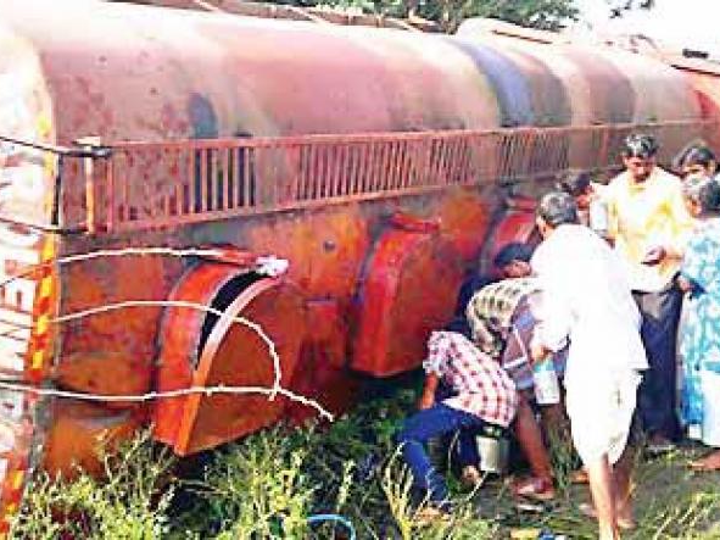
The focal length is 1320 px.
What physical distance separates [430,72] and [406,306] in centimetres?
97

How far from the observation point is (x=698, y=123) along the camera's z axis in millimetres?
7675

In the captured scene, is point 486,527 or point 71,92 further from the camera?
point 486,527

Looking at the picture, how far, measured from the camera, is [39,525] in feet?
11.1

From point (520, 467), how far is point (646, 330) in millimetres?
865

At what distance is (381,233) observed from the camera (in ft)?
15.1

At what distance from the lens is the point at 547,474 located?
4969 mm

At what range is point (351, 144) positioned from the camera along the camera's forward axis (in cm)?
433

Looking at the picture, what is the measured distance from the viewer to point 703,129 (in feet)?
25.4

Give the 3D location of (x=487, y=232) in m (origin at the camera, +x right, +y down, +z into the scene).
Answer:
(0.53, -0.16, 5.49)

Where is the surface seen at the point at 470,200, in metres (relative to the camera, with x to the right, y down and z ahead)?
(0.45, -0.28, 5.32)

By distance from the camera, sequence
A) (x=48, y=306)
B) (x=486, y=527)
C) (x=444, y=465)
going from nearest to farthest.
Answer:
(x=48, y=306) < (x=486, y=527) < (x=444, y=465)

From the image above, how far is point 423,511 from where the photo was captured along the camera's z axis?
439 centimetres

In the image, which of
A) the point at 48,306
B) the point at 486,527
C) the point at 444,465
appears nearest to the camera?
the point at 48,306

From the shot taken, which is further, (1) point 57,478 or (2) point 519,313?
(2) point 519,313

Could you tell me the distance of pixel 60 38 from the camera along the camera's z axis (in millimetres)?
3479

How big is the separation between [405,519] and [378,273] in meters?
0.96

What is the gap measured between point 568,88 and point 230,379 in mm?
3060

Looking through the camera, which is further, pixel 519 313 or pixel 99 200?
pixel 519 313

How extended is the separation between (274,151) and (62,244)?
86 centimetres

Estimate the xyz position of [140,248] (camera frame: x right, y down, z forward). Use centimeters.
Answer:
(-58, -6, 353)

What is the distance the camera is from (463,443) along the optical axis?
16.5 feet

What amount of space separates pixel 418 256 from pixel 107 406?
1418mm
